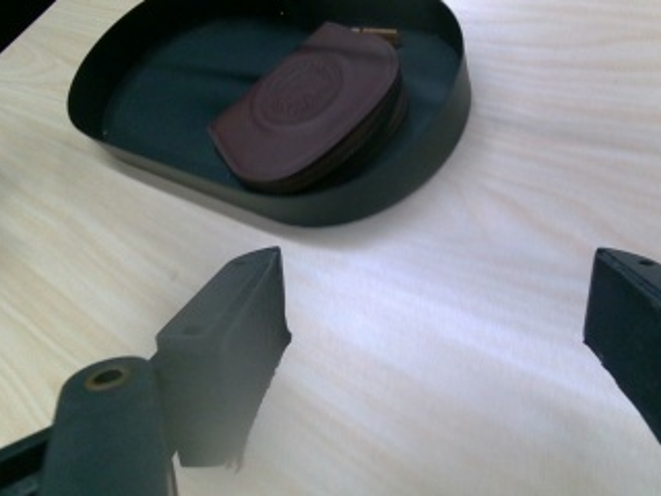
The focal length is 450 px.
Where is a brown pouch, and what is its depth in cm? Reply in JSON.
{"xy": [310, 104], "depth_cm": 23.7}
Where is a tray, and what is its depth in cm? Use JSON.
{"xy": [393, 197], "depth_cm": 22.2}
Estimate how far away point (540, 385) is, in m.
0.171
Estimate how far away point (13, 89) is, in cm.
40.6
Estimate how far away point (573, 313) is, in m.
0.179
